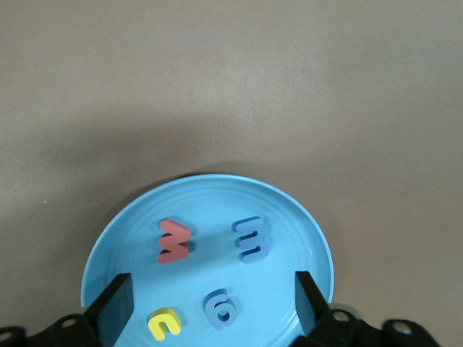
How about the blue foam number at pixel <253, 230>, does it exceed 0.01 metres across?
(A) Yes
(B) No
(A)
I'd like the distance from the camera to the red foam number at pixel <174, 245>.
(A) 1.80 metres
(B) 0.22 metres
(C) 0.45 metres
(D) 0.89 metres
(B)
